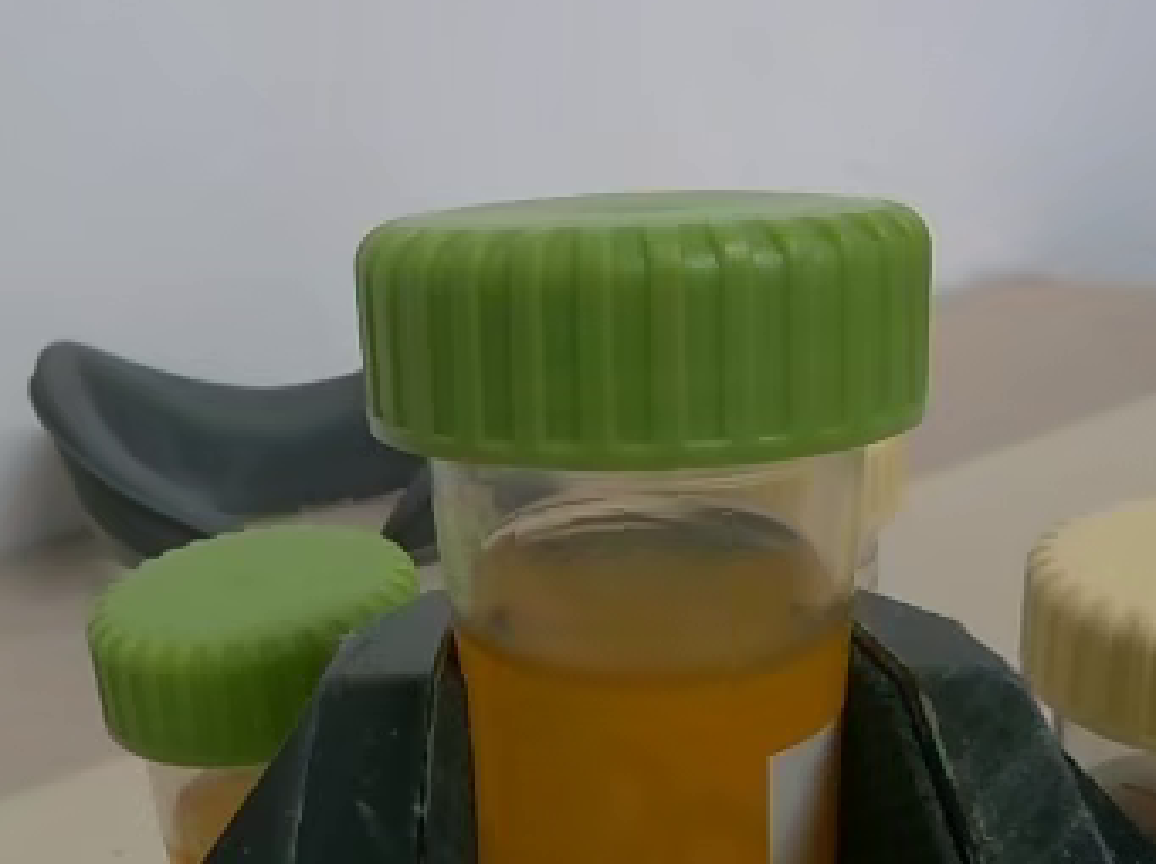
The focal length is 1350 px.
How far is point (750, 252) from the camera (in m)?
0.07
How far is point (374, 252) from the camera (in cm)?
7.4
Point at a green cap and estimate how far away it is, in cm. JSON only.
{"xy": [618, 333], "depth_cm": 6.7}
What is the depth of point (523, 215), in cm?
7.5
